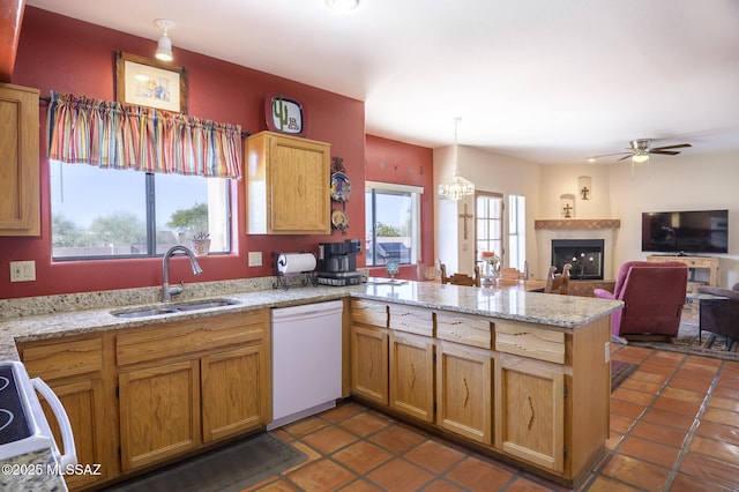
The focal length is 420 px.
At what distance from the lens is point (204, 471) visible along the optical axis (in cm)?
235

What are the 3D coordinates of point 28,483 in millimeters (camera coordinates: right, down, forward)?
(-564, 392, 696)

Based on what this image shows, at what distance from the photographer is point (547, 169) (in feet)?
27.0

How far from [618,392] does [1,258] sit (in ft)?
14.0

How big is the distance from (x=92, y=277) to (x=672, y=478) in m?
3.45

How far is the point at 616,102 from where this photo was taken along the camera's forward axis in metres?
4.24

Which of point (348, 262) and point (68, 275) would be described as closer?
point (68, 275)

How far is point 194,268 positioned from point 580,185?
7685 mm

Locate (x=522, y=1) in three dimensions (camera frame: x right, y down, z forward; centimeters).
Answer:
(85, -136, 236)

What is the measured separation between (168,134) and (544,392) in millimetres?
2751

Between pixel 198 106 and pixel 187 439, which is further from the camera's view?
pixel 198 106

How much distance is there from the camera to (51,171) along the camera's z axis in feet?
8.12

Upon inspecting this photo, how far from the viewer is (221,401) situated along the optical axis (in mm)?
2535

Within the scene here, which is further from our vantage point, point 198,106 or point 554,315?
point 198,106

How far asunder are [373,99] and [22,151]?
284 centimetres

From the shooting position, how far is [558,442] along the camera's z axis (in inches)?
83.1

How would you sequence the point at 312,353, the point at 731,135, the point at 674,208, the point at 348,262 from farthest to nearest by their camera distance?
the point at 674,208 > the point at 731,135 > the point at 348,262 > the point at 312,353

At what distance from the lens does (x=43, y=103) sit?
93.5 inches

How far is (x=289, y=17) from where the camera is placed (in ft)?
8.30

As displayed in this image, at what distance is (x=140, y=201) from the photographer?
2.85 m

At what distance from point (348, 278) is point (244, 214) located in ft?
3.19

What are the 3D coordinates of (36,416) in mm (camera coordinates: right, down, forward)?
(-754, 385, 954)

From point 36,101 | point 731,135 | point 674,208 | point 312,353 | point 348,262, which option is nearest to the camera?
point 36,101
